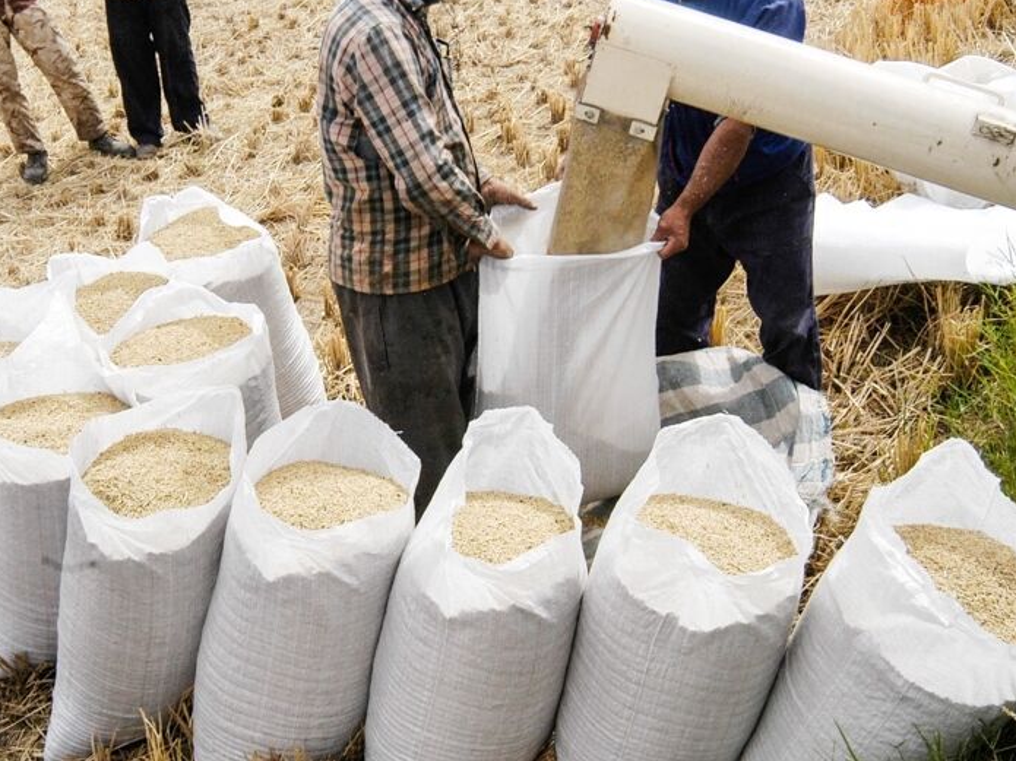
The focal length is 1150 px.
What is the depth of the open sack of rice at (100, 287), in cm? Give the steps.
Endpoints: (80, 322), (162, 259)
True size ≈ 31.2 cm
Size in pixels = √((162 - 80)² + (322 - 259)²) = 103 px
Depth = focal length · true size / size in pixels = 1150 · 31.2 / 103 = 348.3 cm
